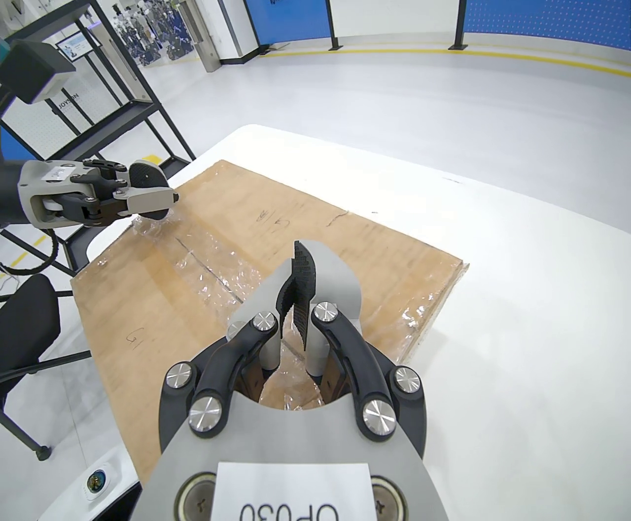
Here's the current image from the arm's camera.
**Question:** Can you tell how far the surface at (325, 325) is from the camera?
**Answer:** 8.4 cm

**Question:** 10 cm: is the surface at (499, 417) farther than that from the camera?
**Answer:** Yes

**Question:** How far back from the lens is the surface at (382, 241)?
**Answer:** 18.0 cm

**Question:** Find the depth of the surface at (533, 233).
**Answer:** 30.7 cm

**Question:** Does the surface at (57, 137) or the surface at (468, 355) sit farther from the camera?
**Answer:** The surface at (57, 137)

